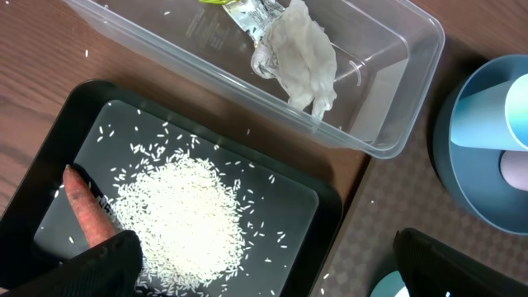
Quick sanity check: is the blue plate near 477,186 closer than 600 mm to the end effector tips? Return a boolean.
true
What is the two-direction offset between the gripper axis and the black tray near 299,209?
Move the gripper 38 mm right and 119 mm down.
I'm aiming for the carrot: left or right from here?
left
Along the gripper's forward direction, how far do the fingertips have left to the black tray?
It's 167 mm.
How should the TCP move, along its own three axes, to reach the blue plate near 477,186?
The hand-frame displacement from the fingertips to the blue plate near 477,186 is 268 mm right, 118 mm down and 211 mm forward.
